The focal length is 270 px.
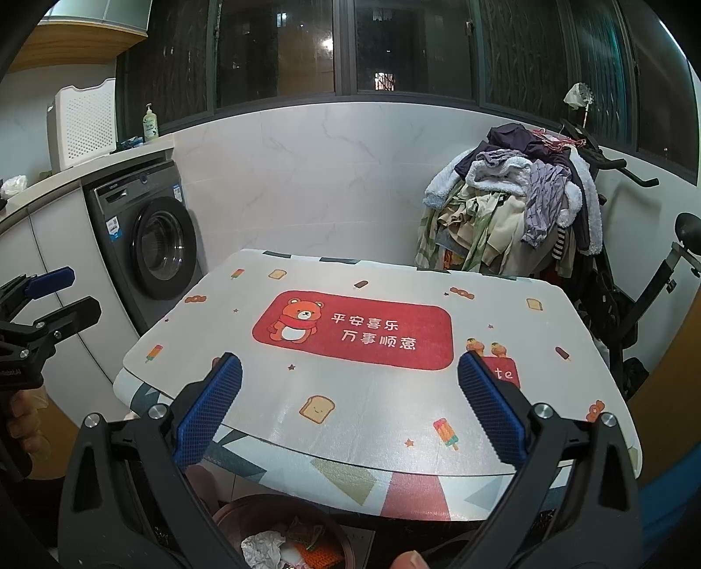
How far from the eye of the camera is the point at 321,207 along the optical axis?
130.3 centimetres

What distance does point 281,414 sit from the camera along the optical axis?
347 millimetres

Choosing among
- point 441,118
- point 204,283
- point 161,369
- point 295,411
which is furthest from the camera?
point 441,118

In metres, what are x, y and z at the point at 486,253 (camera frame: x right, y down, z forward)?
(0.451, -0.088, 0.813)

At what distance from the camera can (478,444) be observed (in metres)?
0.284

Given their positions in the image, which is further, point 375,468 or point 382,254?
point 382,254

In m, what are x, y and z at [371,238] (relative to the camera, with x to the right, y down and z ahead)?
(0.105, -0.217, 1.386)

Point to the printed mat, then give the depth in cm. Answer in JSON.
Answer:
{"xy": [359, 328], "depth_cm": 50.8}

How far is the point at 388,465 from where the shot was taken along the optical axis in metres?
0.277

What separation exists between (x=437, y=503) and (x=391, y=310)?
38.2 centimetres

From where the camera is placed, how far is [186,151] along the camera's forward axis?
3.608ft

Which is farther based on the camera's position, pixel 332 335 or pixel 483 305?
pixel 483 305

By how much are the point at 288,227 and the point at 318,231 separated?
0.159m

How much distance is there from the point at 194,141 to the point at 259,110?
38.4cm

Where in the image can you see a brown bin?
[245,510]

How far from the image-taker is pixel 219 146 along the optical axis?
1110 millimetres

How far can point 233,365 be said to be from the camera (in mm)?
101

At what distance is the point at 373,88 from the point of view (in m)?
1.143

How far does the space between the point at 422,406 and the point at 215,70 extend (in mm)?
1736
